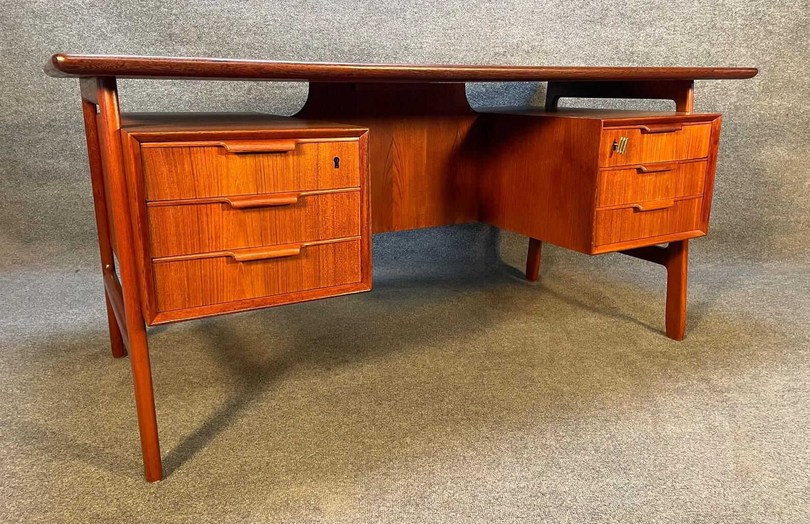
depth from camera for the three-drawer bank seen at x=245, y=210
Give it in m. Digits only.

1.711

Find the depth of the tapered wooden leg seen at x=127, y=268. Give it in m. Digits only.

1.657

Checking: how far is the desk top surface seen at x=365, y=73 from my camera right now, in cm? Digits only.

174.4

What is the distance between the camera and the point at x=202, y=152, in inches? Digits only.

64.9

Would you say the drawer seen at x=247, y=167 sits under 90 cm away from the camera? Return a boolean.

False

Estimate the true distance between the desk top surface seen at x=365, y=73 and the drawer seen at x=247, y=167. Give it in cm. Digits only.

29.2

